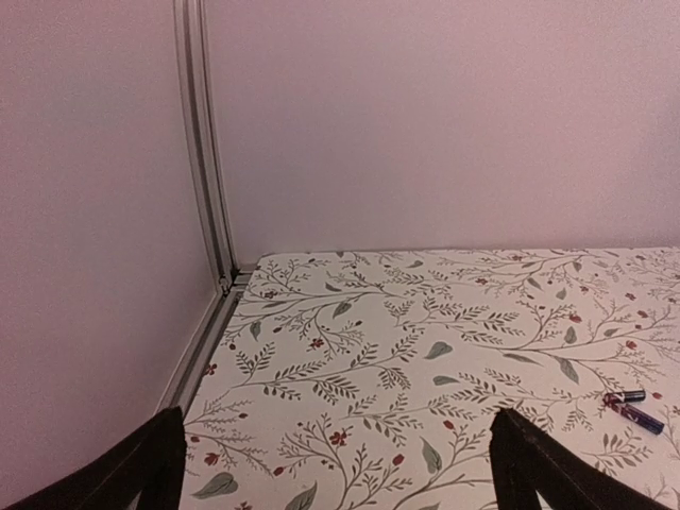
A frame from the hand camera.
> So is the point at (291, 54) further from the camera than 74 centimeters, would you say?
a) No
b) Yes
a)
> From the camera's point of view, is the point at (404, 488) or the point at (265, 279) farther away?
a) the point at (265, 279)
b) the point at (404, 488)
a)
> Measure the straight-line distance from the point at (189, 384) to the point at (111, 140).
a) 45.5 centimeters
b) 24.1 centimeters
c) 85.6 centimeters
b)
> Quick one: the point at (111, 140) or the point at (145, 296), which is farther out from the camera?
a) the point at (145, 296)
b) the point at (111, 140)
a)
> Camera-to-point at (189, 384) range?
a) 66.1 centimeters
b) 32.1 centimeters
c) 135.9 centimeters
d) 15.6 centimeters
b)
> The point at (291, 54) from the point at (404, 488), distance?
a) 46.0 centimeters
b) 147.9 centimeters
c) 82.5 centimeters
a)
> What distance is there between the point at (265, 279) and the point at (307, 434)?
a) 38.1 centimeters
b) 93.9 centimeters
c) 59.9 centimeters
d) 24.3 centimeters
d)
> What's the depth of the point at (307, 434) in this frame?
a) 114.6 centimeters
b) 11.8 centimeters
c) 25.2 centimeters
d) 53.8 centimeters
c)
